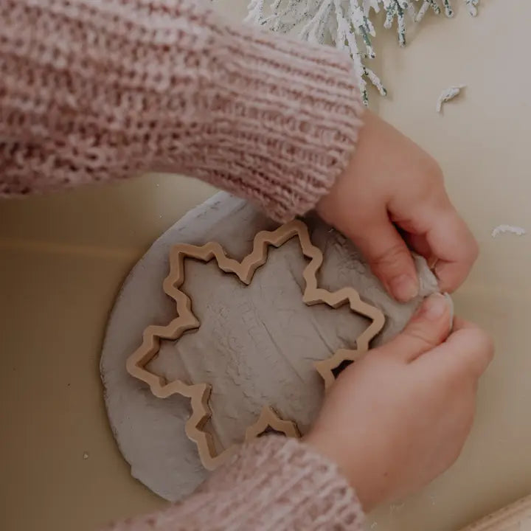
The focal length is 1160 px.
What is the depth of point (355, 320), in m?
0.43
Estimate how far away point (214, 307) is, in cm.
44.4
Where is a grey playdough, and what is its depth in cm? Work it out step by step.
Position in the image: (233, 340)
Endpoints: (115, 434), (351, 245)
Span in the image = √((351 − 115)² + (434 − 245)²) = 302 px
Real span ≈ 11.5 cm
Distance = focal length × real span ÷ span in the image = 1160 × 11.5 ÷ 302 = 44.2 cm
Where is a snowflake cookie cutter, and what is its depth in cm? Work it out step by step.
Position in the image: (192, 324)
Endpoints: (159, 397), (321, 262)
Span in the image = √((321 − 159)² + (397 − 262)²) = 211 px
Real span ≈ 7.9 cm
Distance = focal length × real span ÷ span in the image = 1160 × 7.9 ÷ 211 = 43.4 cm
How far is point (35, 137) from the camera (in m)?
0.36
